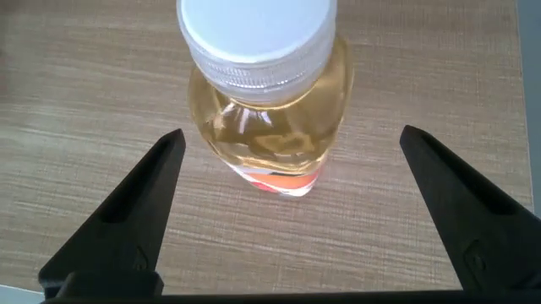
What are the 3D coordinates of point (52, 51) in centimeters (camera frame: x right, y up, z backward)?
(-23.6, 10.9, -29.9)

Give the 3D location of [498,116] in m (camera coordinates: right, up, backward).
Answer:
(0.186, 0.028, -0.226)

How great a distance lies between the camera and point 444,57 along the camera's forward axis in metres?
0.245

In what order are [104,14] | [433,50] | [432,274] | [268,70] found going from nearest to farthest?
[268,70] → [432,274] → [433,50] → [104,14]

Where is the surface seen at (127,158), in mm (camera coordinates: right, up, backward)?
(-130, -7, -251)

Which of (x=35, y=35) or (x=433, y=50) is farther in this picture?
(x=35, y=35)

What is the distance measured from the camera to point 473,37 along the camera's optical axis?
0.247 m

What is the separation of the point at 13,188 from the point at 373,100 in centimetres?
33.7

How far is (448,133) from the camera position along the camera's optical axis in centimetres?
22.6

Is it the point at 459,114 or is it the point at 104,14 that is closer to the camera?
the point at 459,114

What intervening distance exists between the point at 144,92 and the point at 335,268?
23.2 centimetres

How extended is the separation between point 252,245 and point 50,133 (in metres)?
0.226

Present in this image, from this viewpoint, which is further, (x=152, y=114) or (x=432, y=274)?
(x=152, y=114)

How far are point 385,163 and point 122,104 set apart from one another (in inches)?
9.74

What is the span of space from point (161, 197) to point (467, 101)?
9.86 inches

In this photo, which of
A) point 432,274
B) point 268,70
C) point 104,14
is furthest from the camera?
point 104,14

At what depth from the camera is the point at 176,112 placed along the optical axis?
0.259 meters

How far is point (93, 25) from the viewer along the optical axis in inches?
11.91

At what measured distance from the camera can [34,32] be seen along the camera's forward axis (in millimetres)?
310

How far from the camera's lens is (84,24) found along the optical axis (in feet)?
0.999

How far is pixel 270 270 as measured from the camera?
0.688ft

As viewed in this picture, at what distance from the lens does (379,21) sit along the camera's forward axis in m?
0.262

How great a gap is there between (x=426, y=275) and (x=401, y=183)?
0.067m
